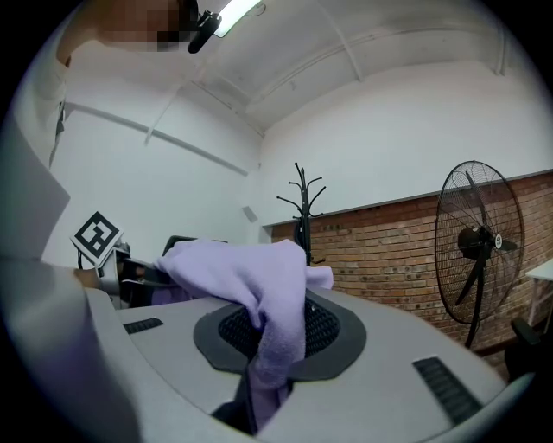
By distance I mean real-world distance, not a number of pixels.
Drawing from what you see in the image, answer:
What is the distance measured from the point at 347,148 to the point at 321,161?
27.8 cm

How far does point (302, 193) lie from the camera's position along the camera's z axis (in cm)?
94.2

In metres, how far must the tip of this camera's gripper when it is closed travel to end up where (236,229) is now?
1.466

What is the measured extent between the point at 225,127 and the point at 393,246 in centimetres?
227.7

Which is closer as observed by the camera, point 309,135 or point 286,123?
point 309,135

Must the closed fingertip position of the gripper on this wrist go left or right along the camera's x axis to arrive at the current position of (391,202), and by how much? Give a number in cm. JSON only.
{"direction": "right", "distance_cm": 85.2}

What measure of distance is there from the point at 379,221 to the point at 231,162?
170.9 cm

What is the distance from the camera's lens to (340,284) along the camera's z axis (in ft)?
3.336

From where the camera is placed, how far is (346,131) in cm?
106.3

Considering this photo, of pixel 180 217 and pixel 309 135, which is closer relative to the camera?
pixel 180 217

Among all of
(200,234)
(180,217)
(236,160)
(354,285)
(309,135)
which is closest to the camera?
(354,285)

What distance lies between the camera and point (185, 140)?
42.65 inches

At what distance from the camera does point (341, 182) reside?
104.2 cm

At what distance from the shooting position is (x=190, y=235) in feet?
3.571

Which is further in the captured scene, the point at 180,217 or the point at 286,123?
the point at 286,123

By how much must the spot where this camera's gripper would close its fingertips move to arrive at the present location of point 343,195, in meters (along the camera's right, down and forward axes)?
(0.536, -0.261, 0.910)

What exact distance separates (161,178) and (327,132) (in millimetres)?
1731

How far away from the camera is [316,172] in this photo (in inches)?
48.26

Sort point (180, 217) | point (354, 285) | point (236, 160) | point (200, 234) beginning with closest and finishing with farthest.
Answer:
point (354, 285) → point (180, 217) → point (200, 234) → point (236, 160)

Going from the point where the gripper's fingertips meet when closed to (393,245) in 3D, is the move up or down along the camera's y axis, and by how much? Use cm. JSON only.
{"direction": "down", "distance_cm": 14.1}

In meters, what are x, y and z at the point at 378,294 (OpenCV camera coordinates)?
(0.770, 0.581, 0.790)

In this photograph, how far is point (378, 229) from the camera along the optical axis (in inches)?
35.59

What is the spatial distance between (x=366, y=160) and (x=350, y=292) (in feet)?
3.648

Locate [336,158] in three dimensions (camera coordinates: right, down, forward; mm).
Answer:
(531, -576, 1105)

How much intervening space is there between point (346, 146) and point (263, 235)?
133.6 cm

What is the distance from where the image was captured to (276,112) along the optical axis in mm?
1704

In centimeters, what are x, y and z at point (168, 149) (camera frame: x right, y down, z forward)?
(-113.3, -71.6, 98.1)
